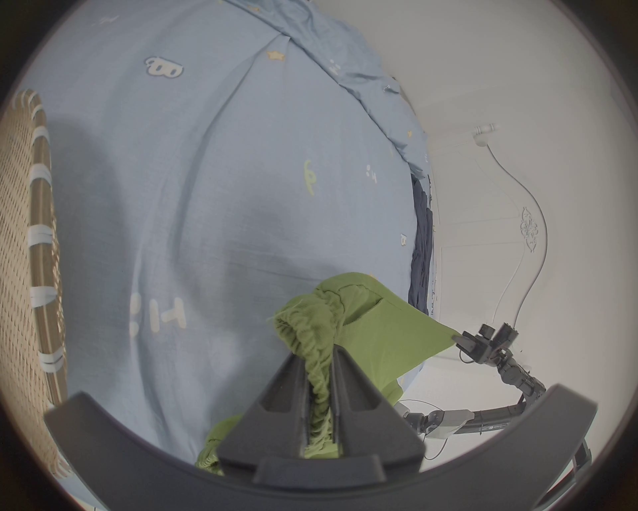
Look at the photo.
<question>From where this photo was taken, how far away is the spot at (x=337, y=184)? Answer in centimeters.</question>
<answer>26.6 centimeters</answer>
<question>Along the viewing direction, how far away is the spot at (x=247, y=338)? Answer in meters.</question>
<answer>0.154 meters</answer>
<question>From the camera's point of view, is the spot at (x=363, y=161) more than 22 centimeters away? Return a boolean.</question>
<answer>True</answer>
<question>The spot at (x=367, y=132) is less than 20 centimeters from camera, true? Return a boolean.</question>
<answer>False</answer>
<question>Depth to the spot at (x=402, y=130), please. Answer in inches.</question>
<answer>18.7 inches</answer>
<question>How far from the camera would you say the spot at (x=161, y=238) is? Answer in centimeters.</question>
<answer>10.6 centimeters</answer>
